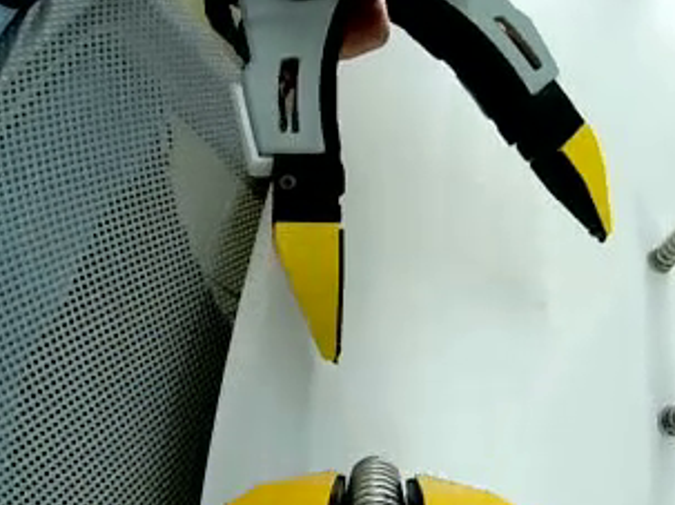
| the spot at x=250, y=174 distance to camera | 292 mm. |
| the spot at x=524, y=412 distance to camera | 199 mm. |
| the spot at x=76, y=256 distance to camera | 200 mm. |
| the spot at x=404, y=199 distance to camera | 258 mm. |
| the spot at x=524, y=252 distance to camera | 237 mm. |
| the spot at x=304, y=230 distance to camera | 148 mm. |
